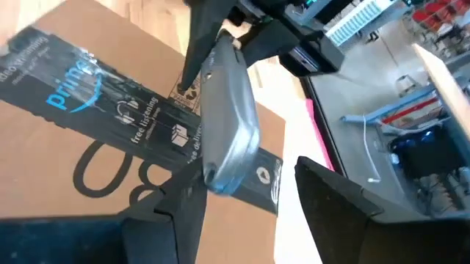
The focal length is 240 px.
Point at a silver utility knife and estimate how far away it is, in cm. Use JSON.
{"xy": [229, 116], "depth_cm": 11.7}
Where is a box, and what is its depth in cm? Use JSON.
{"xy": [98, 116], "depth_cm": 19.4}
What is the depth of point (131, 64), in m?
0.233
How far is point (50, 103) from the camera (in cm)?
17.8
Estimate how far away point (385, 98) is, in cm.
341.7
